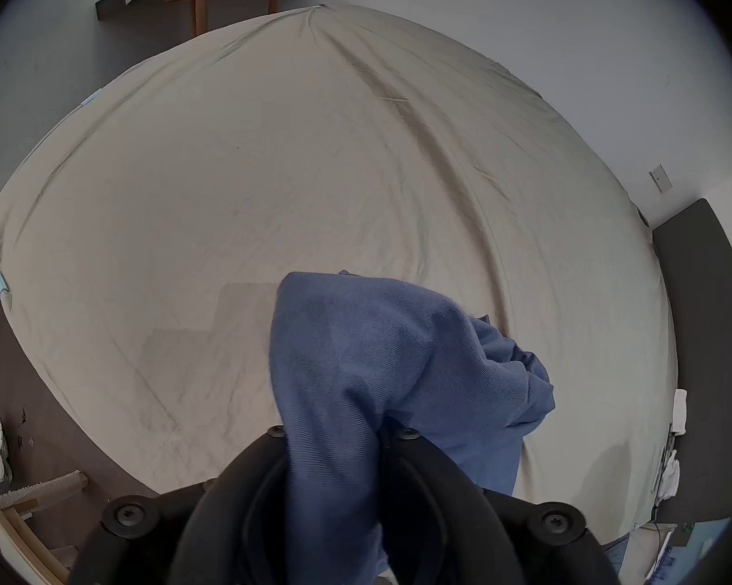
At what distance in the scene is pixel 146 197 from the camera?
16.1 centimetres

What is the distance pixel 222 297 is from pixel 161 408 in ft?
0.292

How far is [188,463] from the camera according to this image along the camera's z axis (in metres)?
0.113

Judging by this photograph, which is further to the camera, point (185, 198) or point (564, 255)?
point (564, 255)

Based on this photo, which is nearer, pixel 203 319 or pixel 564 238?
pixel 203 319

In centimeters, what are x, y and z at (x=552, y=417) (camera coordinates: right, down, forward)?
(20.9, 13.3, 21.4)

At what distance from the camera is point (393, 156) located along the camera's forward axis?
25.4 cm

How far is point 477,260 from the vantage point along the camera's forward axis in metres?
0.240

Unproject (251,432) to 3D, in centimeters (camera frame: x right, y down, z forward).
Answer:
(-7.1, 8.8, 13.5)

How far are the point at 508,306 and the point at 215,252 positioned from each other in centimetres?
26.7

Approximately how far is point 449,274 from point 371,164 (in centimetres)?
13.2

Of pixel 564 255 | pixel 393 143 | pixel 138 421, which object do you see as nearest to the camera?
pixel 138 421

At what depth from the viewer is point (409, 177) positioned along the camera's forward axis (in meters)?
0.249

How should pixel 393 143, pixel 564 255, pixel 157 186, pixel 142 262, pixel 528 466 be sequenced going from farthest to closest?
pixel 564 255
pixel 393 143
pixel 528 466
pixel 157 186
pixel 142 262

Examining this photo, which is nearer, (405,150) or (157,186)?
(157,186)

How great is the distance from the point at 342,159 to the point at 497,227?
0.613ft

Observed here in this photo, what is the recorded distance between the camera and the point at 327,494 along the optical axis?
0.224 feet

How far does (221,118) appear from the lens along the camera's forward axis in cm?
21.0

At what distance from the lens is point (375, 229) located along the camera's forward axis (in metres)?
0.214

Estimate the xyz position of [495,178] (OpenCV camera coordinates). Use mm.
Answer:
(180, -158, 307)

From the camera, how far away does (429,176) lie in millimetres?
260

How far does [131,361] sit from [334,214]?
0.194 metres

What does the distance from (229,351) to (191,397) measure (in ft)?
0.134
